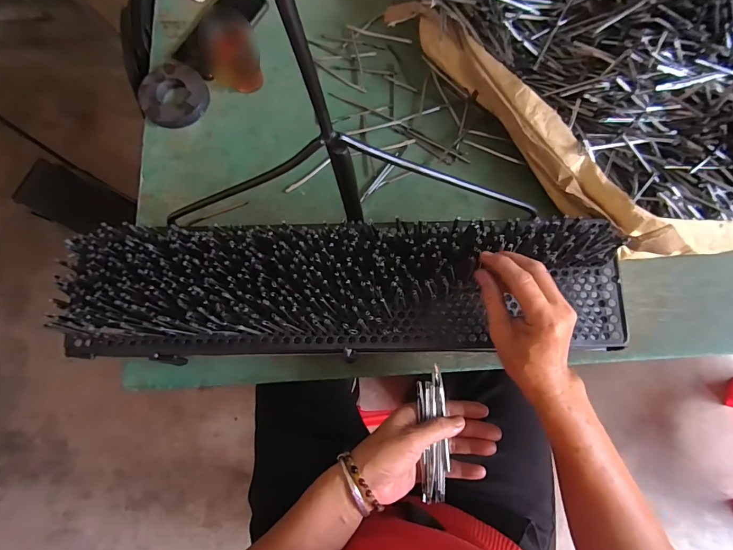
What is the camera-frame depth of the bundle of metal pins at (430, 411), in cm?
37.6
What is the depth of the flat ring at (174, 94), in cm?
55.3
